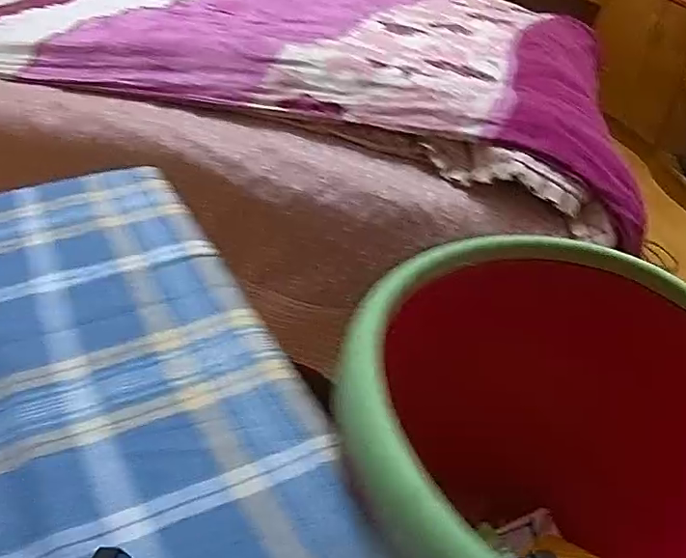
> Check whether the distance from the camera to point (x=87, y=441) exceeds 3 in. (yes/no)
yes
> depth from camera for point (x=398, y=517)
185 mm
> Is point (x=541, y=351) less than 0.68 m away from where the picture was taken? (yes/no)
yes
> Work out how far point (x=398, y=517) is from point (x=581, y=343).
223 mm
